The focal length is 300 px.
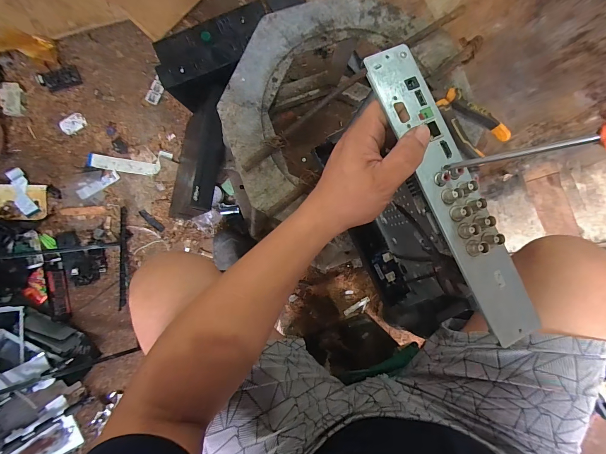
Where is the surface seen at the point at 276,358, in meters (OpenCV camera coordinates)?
(-0.031, 0.155, 0.349)

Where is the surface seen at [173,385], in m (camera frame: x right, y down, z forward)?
(-0.101, 0.123, 0.230)

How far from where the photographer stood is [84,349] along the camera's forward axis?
2.386 feet

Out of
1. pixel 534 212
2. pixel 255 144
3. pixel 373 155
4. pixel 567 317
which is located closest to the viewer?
pixel 373 155

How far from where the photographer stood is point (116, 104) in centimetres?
79.4

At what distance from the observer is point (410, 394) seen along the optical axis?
0.401m

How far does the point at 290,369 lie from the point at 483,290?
23.4cm

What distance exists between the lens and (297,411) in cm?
34.3

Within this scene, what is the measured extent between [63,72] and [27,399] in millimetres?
776

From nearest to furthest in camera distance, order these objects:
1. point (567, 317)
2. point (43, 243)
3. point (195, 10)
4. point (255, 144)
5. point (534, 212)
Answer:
point (567, 317), point (255, 144), point (534, 212), point (43, 243), point (195, 10)

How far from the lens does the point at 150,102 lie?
80.4cm

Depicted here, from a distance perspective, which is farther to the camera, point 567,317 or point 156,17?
point 156,17

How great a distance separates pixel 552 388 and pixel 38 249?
1021 millimetres

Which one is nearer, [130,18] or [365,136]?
[365,136]

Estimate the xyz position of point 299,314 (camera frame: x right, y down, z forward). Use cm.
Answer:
(-0.9, 23.3, 79.3)

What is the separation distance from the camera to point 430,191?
236 millimetres

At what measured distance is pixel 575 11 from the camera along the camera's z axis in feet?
1.647

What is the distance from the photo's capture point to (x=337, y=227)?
252mm

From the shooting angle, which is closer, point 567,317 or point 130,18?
point 567,317

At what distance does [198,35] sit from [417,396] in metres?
0.715

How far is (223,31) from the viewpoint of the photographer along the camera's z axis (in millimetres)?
573

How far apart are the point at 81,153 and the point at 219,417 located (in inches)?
31.02

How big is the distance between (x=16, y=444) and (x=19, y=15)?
3.329 feet
